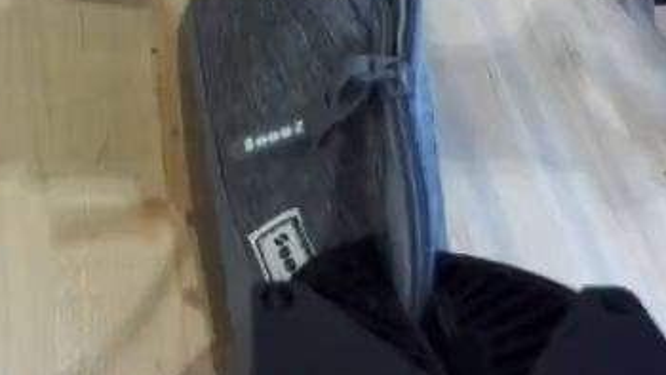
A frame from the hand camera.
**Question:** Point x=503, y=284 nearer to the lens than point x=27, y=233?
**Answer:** yes

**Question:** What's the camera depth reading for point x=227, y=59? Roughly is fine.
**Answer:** 23 centimeters

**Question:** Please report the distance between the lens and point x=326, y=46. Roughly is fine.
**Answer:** 20 centimeters

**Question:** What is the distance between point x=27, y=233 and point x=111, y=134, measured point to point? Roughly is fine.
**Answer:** 5 centimeters

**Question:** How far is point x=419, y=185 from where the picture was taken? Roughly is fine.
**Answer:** 18 centimeters

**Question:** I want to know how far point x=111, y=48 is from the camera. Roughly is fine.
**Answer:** 29 centimeters

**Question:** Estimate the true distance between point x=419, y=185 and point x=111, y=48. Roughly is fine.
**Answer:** 17 centimeters

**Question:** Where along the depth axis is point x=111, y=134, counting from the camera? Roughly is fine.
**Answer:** 27 centimeters

